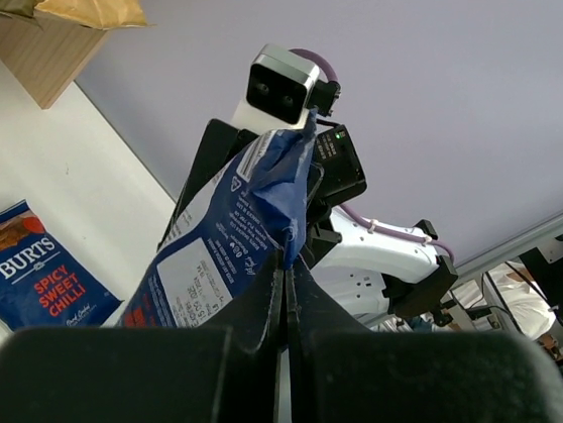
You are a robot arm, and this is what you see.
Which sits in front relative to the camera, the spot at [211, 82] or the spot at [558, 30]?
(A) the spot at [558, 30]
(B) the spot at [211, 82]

(A) the spot at [558, 30]

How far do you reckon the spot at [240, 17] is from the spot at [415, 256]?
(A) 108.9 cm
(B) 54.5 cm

(B) 54.5 cm

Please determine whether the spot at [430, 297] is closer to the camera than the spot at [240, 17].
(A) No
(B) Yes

(B) Yes

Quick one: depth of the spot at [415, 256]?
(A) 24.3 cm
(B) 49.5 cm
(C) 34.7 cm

(B) 49.5 cm

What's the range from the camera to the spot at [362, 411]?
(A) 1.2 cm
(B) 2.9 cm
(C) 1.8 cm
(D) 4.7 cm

(B) 2.9 cm

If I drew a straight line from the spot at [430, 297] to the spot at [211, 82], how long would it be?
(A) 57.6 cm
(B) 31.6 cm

(A) 57.6 cm

